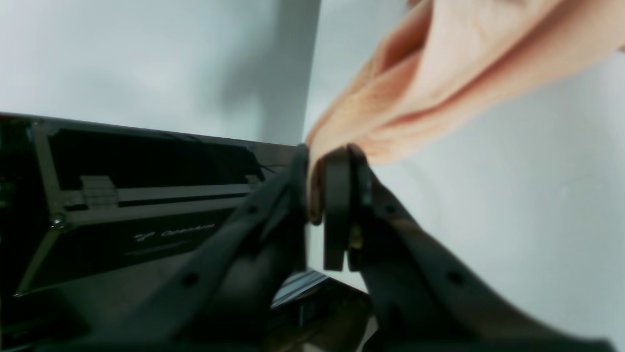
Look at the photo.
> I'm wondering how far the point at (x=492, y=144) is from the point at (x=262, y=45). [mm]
Around 433 mm
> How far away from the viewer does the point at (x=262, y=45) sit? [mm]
Around 546 mm
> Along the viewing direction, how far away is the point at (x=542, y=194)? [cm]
Around 24.2 cm
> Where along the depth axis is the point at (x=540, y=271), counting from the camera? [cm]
Around 24.2 cm
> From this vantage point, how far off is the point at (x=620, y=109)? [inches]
Around 8.3 in
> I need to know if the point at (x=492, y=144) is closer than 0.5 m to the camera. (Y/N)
Y
